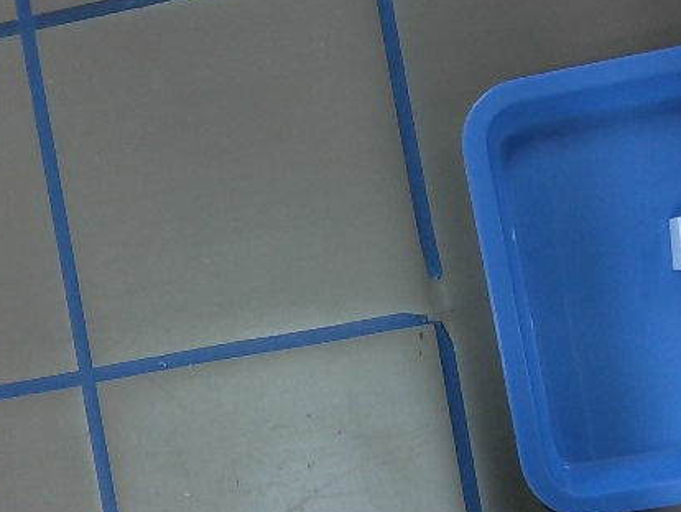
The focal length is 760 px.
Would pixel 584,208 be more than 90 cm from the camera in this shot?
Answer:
no
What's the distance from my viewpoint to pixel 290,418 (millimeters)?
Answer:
504 mm
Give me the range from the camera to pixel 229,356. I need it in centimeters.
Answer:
51.1 cm
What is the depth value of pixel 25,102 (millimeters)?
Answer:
531 mm
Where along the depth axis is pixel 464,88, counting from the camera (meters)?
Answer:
0.491 m
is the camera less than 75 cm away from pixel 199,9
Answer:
yes
